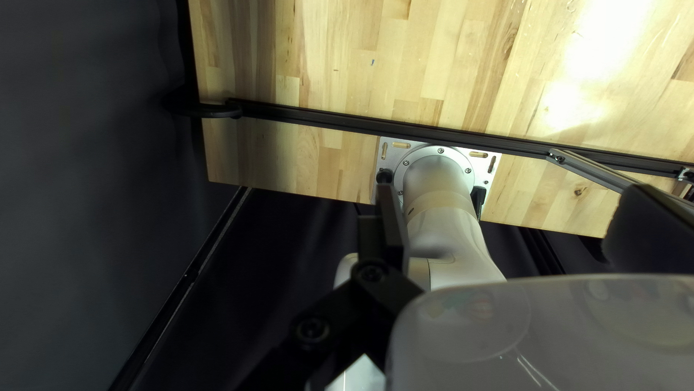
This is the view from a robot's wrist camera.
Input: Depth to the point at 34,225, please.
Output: The distance between the lens and the point at 34,225 is 43.1cm.
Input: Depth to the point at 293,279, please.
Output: The distance between the lens and the point at 293,279 is 82.0cm.
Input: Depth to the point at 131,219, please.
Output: The distance between the lens and the point at 131,219 is 58.8cm.
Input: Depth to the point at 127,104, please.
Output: The distance between the lens and the point at 127,104 is 54.5cm.
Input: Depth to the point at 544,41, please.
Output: The distance between the lens and the point at 544,41 is 49.8cm.
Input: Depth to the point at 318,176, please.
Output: The distance between the lens and the point at 318,176 is 64.8cm.
